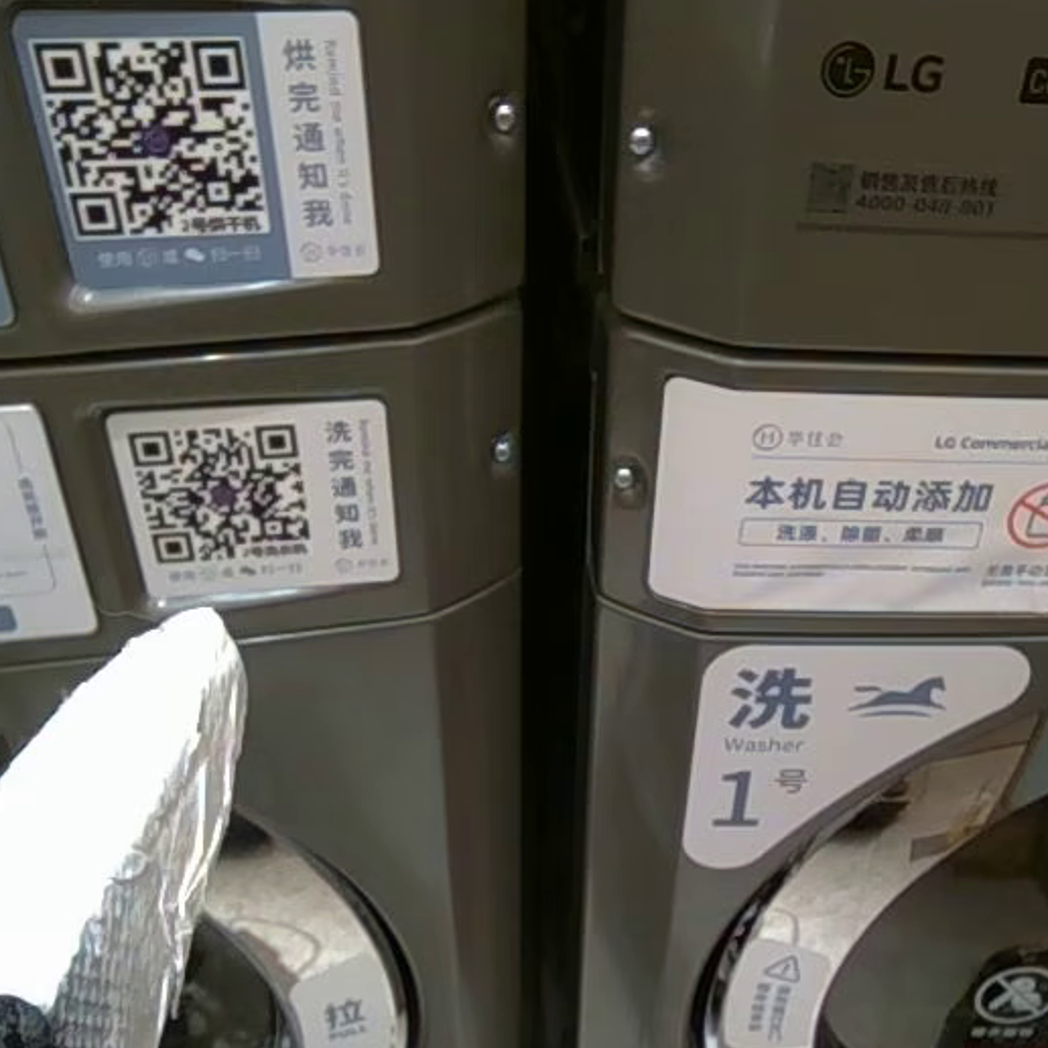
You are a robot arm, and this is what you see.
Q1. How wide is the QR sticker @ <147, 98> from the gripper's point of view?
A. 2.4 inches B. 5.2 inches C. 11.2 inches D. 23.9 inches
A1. A

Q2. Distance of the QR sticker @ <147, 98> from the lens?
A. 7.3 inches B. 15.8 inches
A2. B

